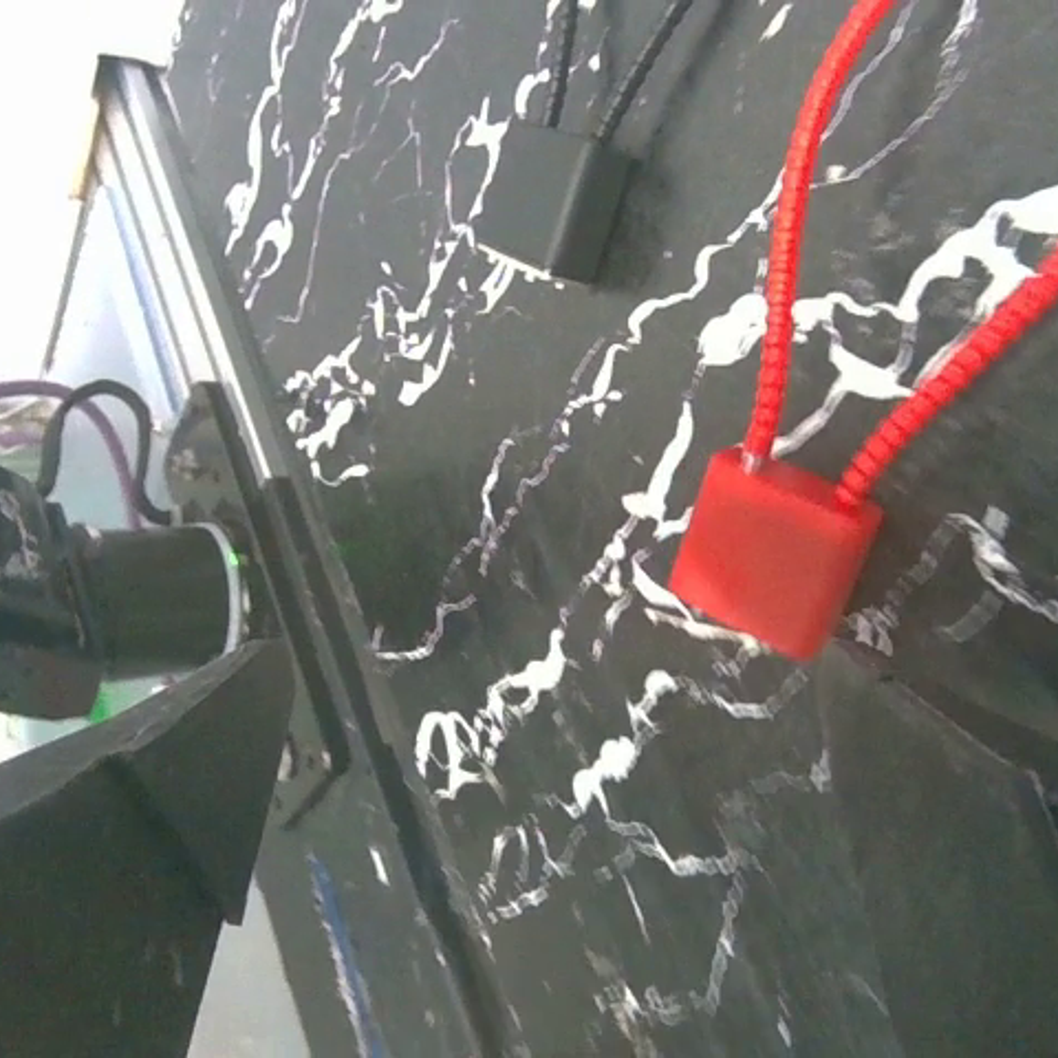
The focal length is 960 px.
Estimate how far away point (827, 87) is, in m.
0.171
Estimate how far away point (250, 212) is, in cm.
40.0
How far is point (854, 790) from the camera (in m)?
0.129
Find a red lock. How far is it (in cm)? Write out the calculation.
Pixel: (776, 541)
Opposite edges: (737, 630), (804, 471)
Span in the image = √((804 − 737)² + (630 − 471)²) = 173 px
Actual span ≈ 3.3 cm
Distance = focal length × actual span ÷ span in the image = 960 × 3.3 ÷ 173 = 18.3 cm
